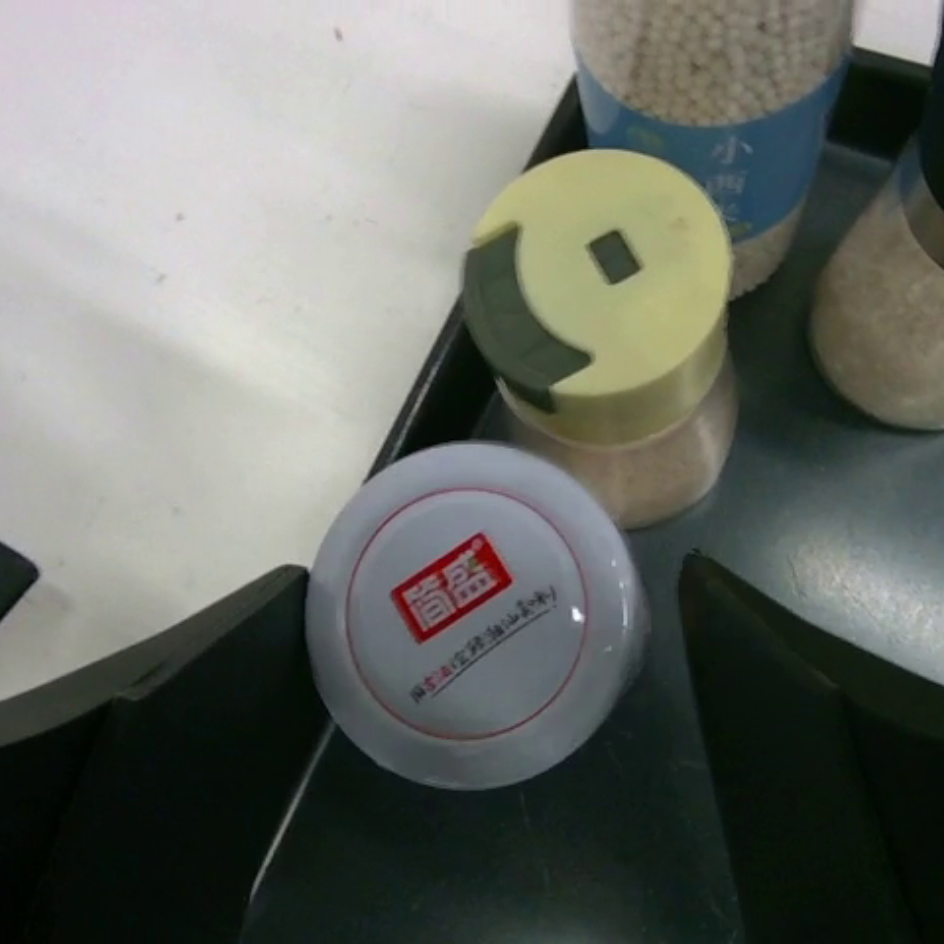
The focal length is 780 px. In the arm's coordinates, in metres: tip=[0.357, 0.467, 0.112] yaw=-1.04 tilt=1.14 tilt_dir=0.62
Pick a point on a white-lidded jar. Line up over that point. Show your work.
White-lidded jar: pixel (480, 608)
Going straight down, the gripper lands at: (494, 579)
Error right in the image: about 0.001 m
Error up in the image: about -0.006 m
Image right, in the arm's axes = (cos(yaw), sin(yaw)) = (cos(-1.04), sin(-1.04)) = (0.506, -0.862)
Image up, in the arm's axes = (-sin(yaw), cos(yaw)) = (0.862, 0.506)
Move = error right * image right + error up * image up = 0.001 * (0.506, -0.862) + (-0.006) * (0.862, 0.506) = (-0.005, -0.004) m
New position = tip + move = (0.357, 0.467) + (-0.005, -0.004) = (0.352, 0.463) m
Length of the move = sqrt((-0.005)^2 + (-0.004)^2) = 0.006 m
Lined up before the move (within 0.02 m)? 0.006 < 0.02, so yes
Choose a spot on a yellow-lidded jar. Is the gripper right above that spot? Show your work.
Yellow-lidded jar: pixel (598, 264)
Going straight down, the gripper lands at: (494, 579)
Error right in the image: about 0.024 m
Error up in the image: about 0.049 m
Image right, in the arm's axes = (cos(yaw), sin(yaw)) = (cos(-1.04), sin(-1.04)) = (0.506, -0.862)
Image up, in the arm's axes = (-sin(yaw), cos(yaw)) = (0.862, 0.506)
Move = error right * image right + error up * image up = 0.024 * (0.506, -0.862) + 0.049 * (0.862, 0.506) = (0.054, 0.004) m
New position = tip + move = (0.357, 0.467) + (0.054, 0.004) = (0.411, 0.471) m
Length of the move = sqrt(0.054^2 + 0.004^2) = 0.054 m
Lined up (within 0.02 m)? 0.054 >= 0.02, so no
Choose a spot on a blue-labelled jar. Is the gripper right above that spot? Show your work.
Blue-labelled jar: pixel (716, 87)
Going straight down, the gripper lands at: (494, 579)
Error right in the image: about 0.048 m
Error up in the image: about 0.087 m
Image right, in the arm's axes = (cos(yaw), sin(yaw)) = (cos(-1.04), sin(-1.04)) = (0.506, -0.862)
Image up, in the arm's axes = (-sin(yaw), cos(yaw)) = (0.862, 0.506)
Move = error right * image right + error up * image up = 0.048 * (0.506, -0.862) + 0.087 * (0.862, 0.506) = (0.099, 0.003) m
New position = tip + move = (0.357, 0.467) + (0.099, 0.003) = (0.456, 0.470) m
Length of the move = sqrt(0.099^2 + 0.003^2) = 0.099 m
Lined up (within 0.02 m)? 0.099 >= 0.02, so no
